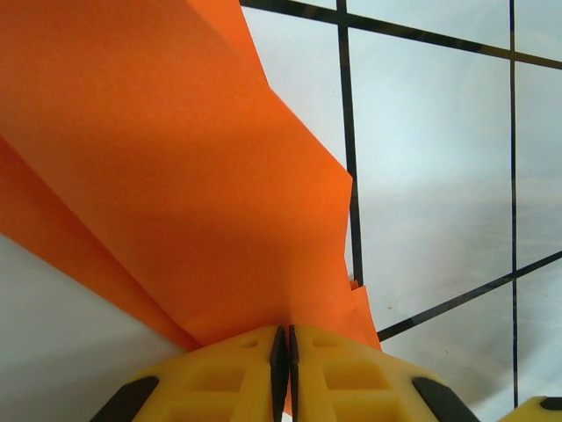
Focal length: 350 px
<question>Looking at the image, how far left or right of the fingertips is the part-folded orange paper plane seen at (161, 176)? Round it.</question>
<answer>left 1 inch</answer>
